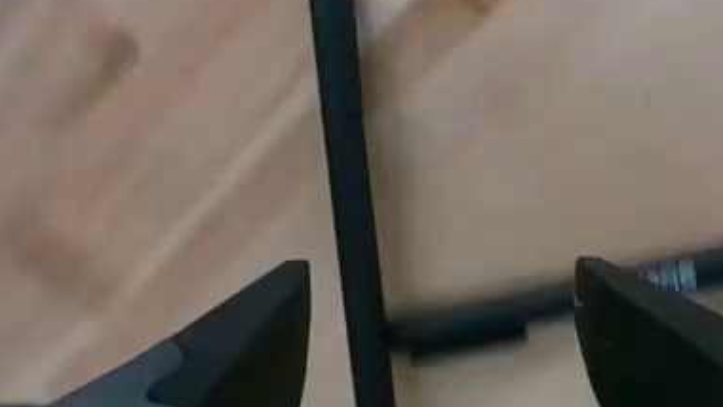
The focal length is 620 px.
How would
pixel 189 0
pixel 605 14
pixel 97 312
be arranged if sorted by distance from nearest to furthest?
pixel 605 14 < pixel 189 0 < pixel 97 312

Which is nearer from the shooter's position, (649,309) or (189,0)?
(649,309)

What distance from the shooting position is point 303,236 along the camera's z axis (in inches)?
6.62

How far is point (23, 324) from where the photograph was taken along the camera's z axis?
195 mm

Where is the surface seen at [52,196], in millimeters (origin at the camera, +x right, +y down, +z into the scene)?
(-90, -2, 185)

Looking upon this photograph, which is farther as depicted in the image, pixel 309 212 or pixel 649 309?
pixel 309 212

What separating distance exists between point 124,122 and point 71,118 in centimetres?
1.7

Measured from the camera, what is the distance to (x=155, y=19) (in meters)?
0.17

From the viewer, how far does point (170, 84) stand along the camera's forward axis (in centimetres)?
17.0

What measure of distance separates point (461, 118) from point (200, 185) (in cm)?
7.4

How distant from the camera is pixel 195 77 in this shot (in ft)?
0.55

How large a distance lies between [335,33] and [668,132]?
0.271ft

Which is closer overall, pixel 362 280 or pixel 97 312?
pixel 362 280

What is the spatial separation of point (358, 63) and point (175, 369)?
10.0cm

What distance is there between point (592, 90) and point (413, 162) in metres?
0.05

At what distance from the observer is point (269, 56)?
162 millimetres

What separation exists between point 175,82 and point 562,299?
11.6 cm

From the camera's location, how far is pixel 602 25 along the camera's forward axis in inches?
5.55

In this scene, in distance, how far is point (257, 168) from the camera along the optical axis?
168 mm

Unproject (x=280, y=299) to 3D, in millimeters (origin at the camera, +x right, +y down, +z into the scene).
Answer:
(-11, 14, 89)

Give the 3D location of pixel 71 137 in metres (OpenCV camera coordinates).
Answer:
(-0.083, -0.019, 0.180)

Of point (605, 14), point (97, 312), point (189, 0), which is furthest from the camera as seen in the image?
point (97, 312)

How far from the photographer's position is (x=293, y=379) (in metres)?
0.10
